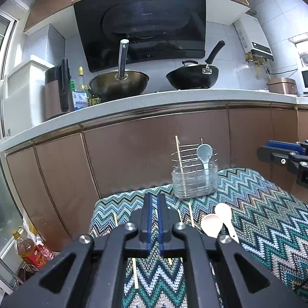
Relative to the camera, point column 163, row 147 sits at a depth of 52.4 cm.
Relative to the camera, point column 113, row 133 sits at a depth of 49.6 cm.
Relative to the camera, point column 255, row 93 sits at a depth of 49.2 cm.
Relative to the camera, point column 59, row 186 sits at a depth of 52.1 cm.
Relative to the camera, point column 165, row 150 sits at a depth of 52.7 cm.
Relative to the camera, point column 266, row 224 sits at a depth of 23.2 cm.
